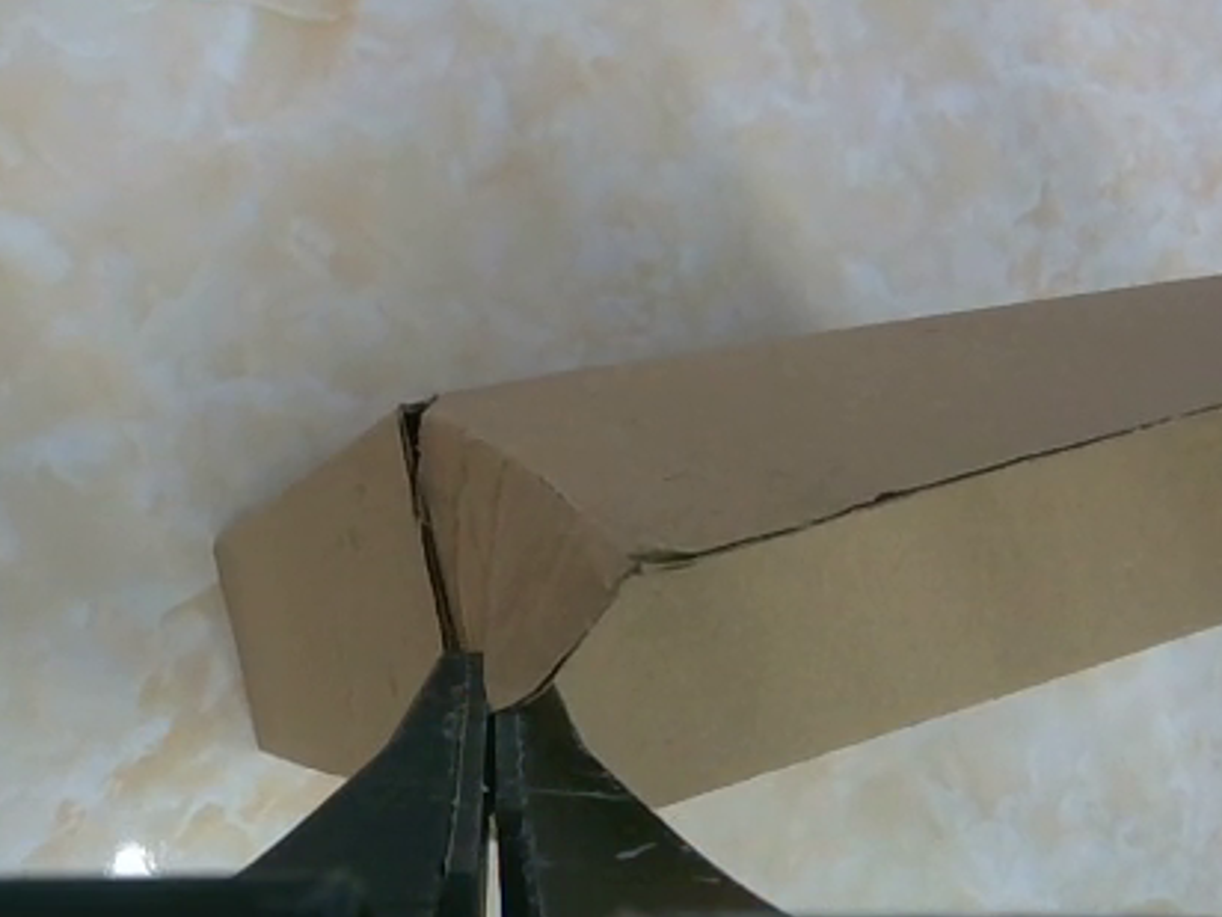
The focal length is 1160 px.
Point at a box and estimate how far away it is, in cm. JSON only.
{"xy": [1155, 488], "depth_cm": 20.6}
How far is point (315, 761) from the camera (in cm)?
27.6
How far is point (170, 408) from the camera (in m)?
0.325
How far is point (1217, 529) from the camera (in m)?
0.217
